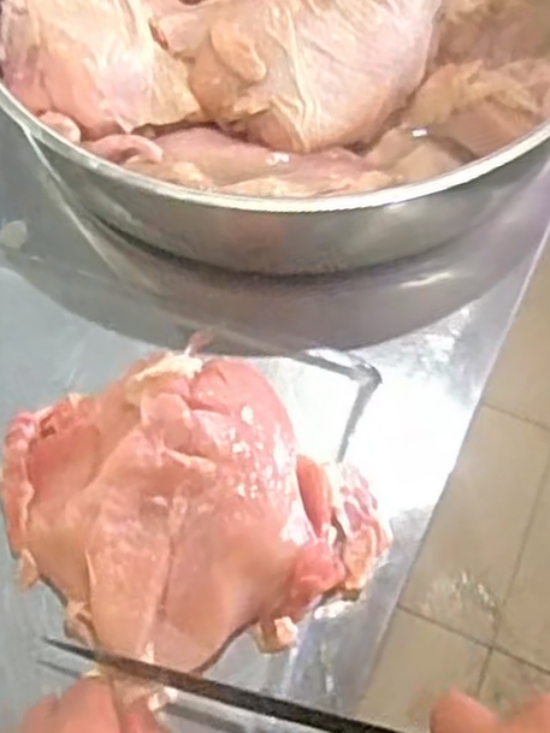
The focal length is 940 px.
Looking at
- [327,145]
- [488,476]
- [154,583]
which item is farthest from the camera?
[488,476]

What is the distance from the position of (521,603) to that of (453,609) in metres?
0.085

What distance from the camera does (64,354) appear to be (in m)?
0.487

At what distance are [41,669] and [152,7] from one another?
349 millimetres

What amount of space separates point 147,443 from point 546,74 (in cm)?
30.5

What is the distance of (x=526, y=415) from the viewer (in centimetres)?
129.0

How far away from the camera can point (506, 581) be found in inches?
47.69

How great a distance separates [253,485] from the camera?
0.426 metres

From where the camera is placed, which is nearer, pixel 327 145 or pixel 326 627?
pixel 326 627

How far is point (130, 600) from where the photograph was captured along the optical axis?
0.421 meters

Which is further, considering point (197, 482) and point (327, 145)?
point (327, 145)

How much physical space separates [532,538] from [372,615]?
0.843m

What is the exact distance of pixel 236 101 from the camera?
0.481 m

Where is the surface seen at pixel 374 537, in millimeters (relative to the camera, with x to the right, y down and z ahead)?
(46, 78, 444)

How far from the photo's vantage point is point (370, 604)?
17.25 inches

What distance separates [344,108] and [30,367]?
0.211m

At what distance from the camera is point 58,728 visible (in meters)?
0.369

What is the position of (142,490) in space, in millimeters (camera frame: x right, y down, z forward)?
(-60, 55, 430)

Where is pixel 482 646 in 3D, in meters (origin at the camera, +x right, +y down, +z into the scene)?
(0.251, 0.338, 1.182)

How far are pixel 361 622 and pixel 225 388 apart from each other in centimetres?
12.2

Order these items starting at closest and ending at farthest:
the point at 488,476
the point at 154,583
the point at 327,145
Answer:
the point at 154,583, the point at 327,145, the point at 488,476

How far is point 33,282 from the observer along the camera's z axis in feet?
1.649
